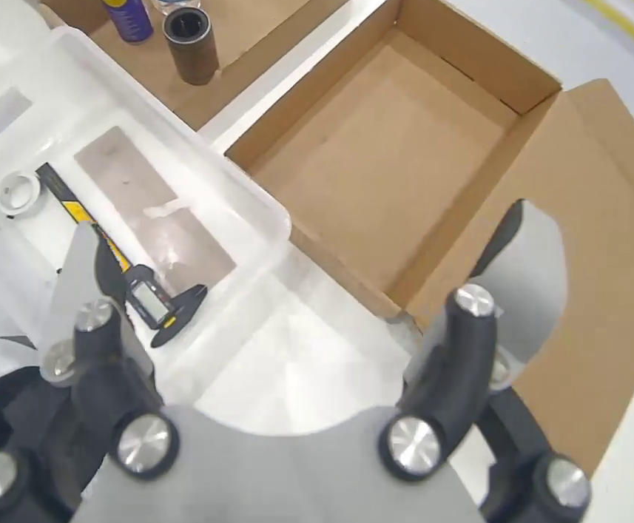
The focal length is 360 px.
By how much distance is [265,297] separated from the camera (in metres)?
0.363

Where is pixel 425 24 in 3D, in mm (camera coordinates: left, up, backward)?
(-137, 291, -408)

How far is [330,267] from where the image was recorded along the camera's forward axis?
346 mm

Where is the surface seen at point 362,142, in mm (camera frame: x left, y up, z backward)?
(-54, 137, -402)

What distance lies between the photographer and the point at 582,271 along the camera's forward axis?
0.383m

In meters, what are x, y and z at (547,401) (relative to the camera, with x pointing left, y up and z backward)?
(-0.219, -0.132, -0.368)

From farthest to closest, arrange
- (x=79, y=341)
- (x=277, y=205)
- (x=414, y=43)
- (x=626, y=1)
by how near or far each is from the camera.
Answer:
1. (x=626, y=1)
2. (x=414, y=43)
3. (x=277, y=205)
4. (x=79, y=341)

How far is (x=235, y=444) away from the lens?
0.062 metres

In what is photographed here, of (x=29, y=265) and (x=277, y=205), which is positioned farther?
(x=29, y=265)

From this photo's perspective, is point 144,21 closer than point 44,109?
No

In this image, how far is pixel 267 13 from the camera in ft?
1.355

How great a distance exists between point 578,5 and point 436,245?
2.107 m

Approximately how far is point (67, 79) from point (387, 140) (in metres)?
0.356

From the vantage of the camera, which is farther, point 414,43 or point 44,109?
point 414,43

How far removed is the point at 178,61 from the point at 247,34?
109mm

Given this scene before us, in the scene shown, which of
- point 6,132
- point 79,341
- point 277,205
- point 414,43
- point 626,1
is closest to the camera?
point 79,341

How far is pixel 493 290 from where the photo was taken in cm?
9.0

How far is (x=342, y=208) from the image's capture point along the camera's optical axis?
1.270ft

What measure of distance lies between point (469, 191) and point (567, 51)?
1.753m

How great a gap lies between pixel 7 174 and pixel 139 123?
15.3 cm

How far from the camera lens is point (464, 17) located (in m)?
0.375

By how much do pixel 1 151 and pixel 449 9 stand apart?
0.515 meters

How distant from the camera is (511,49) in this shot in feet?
1.227
